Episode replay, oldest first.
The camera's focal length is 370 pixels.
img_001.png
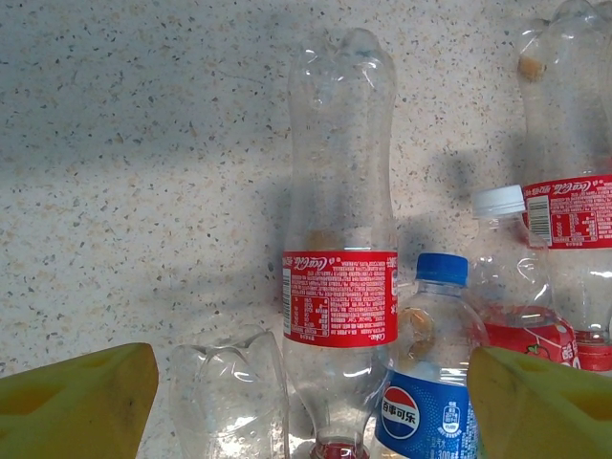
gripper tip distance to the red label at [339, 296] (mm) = 83
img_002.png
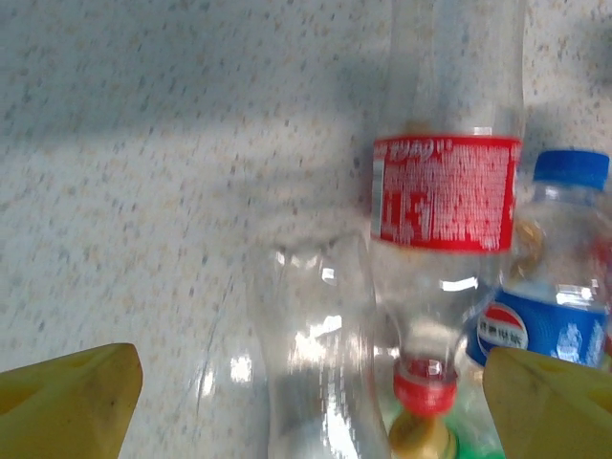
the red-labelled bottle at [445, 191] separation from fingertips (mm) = 86
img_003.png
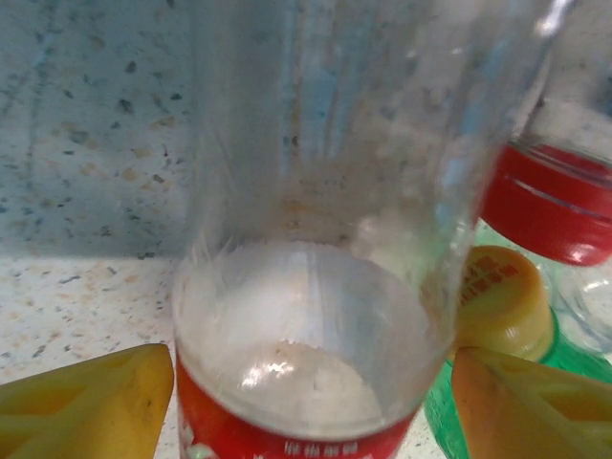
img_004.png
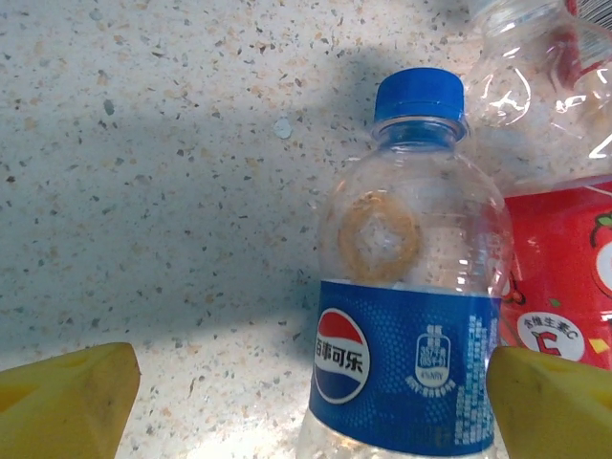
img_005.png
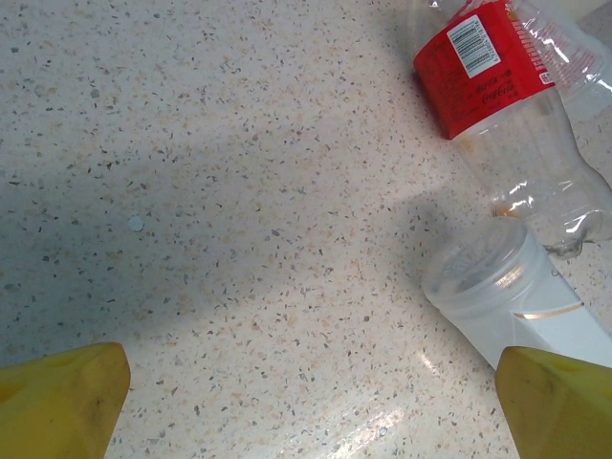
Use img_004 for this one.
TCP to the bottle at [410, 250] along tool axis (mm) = 22
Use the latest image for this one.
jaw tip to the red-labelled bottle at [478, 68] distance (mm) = 221
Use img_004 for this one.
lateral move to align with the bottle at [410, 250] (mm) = right 27
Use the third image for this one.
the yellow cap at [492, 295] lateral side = right
